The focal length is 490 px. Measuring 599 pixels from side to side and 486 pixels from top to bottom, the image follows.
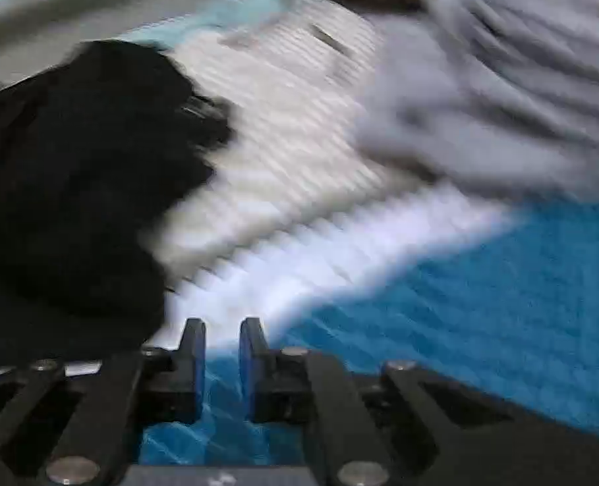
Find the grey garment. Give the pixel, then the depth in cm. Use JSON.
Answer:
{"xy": [557, 81], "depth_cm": 22.6}

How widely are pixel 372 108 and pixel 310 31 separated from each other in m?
0.170

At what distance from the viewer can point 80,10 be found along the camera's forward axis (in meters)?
0.557

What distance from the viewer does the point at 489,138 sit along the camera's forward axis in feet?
0.783

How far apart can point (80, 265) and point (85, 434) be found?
0.185 metres

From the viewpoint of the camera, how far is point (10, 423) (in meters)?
0.061

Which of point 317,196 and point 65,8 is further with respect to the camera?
point 65,8

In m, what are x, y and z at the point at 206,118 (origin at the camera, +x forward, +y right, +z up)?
(0.320, -0.062, 0.084)

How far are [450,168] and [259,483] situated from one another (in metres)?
0.221

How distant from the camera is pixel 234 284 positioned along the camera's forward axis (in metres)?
0.240

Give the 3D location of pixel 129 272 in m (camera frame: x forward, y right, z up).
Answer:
(0.239, -0.086, -0.016)

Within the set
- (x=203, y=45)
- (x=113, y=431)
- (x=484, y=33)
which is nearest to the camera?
(x=113, y=431)

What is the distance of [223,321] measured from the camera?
22.6 cm

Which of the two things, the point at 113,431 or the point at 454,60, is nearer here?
the point at 113,431

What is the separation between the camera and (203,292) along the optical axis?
24.0 centimetres

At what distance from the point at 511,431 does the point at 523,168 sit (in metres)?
0.194

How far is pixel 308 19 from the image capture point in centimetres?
42.9

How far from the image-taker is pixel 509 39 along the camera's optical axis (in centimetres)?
23.3
